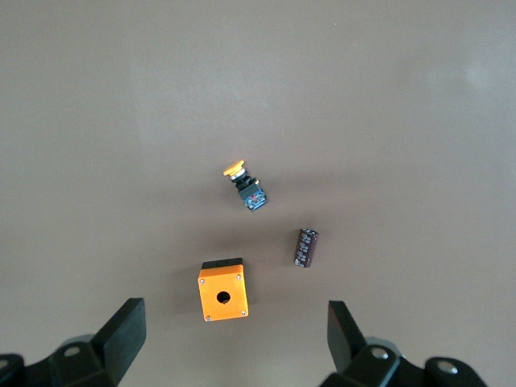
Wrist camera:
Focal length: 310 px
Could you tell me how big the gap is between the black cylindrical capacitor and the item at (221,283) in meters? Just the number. 0.088
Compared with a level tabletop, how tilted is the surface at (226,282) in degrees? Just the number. 3
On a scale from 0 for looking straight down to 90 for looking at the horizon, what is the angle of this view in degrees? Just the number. 12
